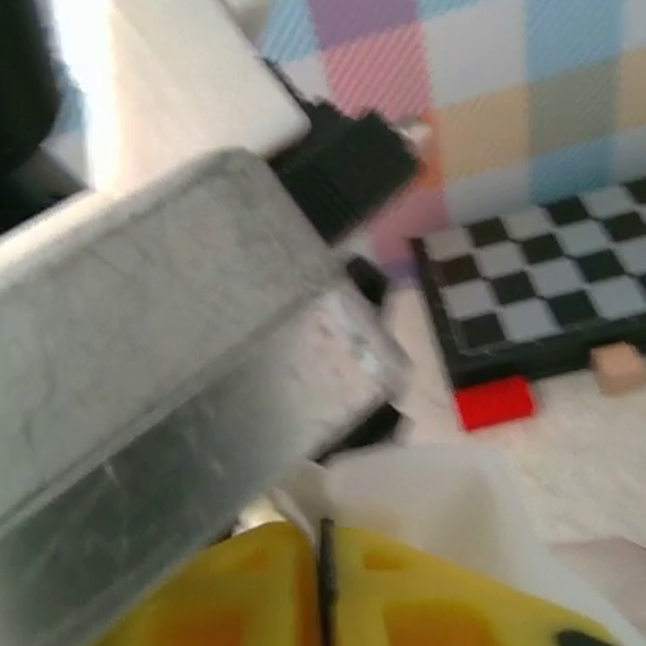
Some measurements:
In Hebrew reading order, which of the red block seen at (495, 400) or the tan block seen at (616, 366) would be read first?

the tan block

If a scanner moves across this frame right to left, which of the red block seen at (495, 400) or the tan block seen at (616, 366) gets scanned earlier?

the tan block

